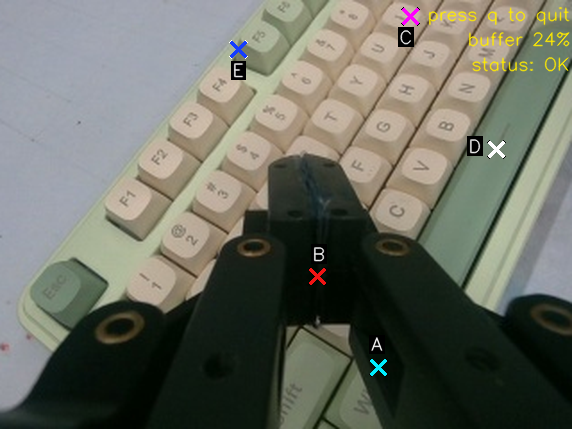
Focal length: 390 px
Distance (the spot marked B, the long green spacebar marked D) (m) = 0.09
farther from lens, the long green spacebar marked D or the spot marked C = spot marked C
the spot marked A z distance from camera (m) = 0.07
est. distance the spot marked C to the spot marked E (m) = 0.07
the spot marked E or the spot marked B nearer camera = spot marked B
